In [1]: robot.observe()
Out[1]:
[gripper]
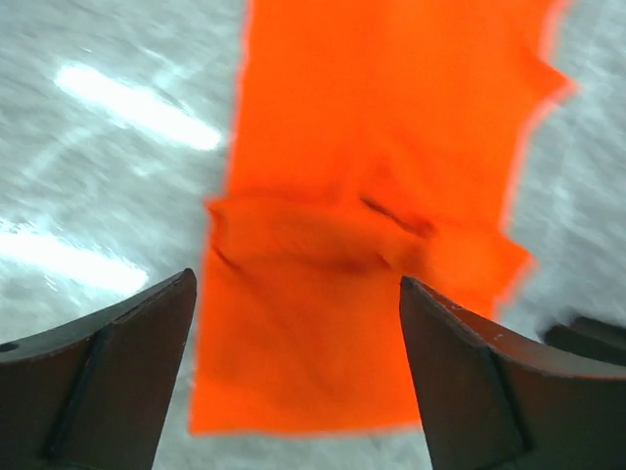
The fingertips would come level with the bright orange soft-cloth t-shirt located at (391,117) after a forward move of 13.6 cm.
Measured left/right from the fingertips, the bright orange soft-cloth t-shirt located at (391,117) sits 5.6 cm right.
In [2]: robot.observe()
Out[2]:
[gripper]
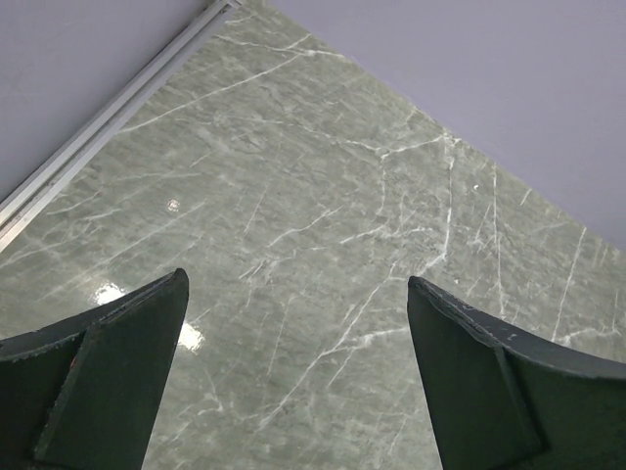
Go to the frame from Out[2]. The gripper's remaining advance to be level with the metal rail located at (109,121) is 31.5 cm.
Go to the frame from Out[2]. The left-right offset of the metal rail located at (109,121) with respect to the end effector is 24.3 cm left.
